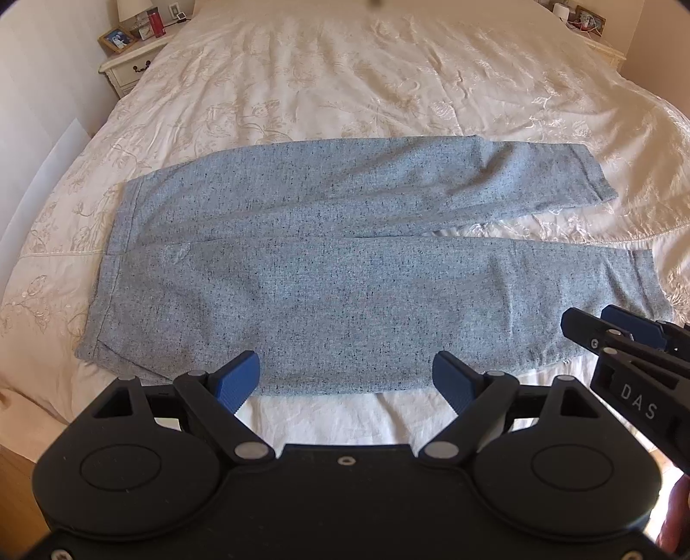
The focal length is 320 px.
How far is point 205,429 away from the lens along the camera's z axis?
6.8 centimetres

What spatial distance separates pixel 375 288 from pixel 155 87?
2.902ft

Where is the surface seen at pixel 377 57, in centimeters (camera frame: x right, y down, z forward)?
(7.0, -55.7, 64.6)

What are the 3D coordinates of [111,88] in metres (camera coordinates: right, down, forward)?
(-1.462, -1.193, 1.277)

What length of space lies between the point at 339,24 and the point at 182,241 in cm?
87.5

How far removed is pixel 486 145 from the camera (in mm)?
484

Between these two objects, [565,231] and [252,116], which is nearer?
[565,231]

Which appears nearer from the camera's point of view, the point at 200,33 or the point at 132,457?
the point at 132,457

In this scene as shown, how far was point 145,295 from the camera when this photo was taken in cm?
37.3

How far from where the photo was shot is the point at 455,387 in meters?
0.114

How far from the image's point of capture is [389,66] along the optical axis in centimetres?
61.9

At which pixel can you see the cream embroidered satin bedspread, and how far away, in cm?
(345, 86), 57.6 cm

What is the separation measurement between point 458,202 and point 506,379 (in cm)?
36.7

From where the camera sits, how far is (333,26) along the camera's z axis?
76.8cm

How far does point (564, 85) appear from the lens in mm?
594

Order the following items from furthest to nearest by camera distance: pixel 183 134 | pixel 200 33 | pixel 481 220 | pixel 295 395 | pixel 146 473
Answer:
pixel 200 33 → pixel 183 134 → pixel 481 220 → pixel 295 395 → pixel 146 473

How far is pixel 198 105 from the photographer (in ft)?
1.910

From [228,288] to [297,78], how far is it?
518 millimetres
